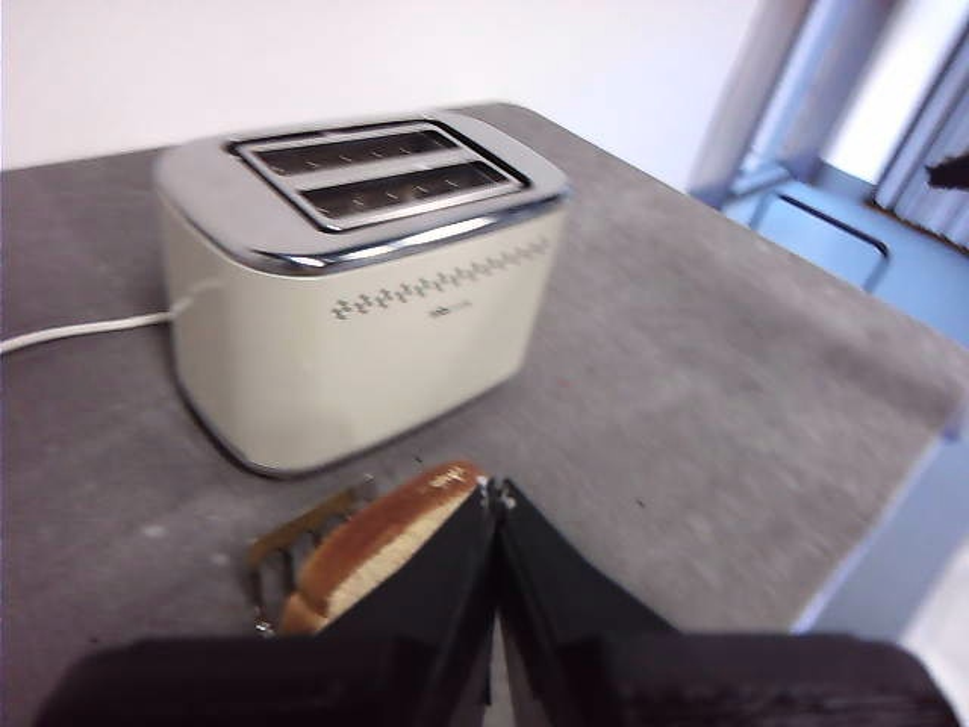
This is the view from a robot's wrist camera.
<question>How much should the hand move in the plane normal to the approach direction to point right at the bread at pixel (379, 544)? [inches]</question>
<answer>left by 1.8 in, down by 3.7 in</answer>
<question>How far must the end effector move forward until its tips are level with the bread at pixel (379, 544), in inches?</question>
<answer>roughly 4.7 in</answer>
